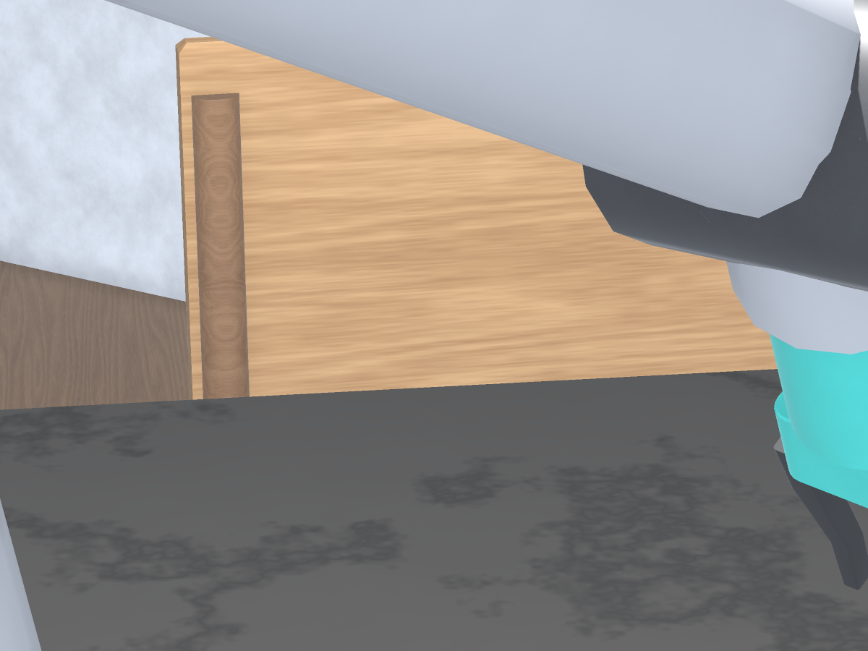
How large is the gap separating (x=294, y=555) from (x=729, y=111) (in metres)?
0.59

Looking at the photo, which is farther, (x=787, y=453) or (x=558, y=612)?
(x=558, y=612)

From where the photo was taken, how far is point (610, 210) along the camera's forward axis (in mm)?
1006

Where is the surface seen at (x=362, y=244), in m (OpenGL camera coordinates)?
(-0.043, 0.048, -1.861)

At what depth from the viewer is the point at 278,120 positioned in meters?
1.83

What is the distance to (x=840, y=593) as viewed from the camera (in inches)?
54.63

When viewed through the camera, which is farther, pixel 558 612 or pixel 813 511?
pixel 558 612

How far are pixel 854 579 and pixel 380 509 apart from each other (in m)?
0.36

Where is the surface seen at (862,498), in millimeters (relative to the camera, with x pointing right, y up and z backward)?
(151, -61, -1105)

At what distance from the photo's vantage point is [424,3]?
0.79m

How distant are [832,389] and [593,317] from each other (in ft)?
2.81

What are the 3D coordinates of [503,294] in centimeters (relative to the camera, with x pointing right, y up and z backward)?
(4.1, 1.9, -188.6)

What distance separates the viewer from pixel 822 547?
56.59 inches

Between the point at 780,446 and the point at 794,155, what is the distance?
240mm

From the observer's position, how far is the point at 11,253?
422.6 centimetres

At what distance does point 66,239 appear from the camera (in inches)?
163.74

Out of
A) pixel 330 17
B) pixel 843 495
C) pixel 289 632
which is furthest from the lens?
pixel 289 632

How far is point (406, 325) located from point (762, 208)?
937 mm

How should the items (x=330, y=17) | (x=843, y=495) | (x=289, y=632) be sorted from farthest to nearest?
(x=289, y=632) → (x=843, y=495) → (x=330, y=17)

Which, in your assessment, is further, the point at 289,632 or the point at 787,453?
the point at 289,632

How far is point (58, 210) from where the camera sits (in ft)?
13.63

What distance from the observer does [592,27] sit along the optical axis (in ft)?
2.73

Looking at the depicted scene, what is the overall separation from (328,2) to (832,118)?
214 millimetres
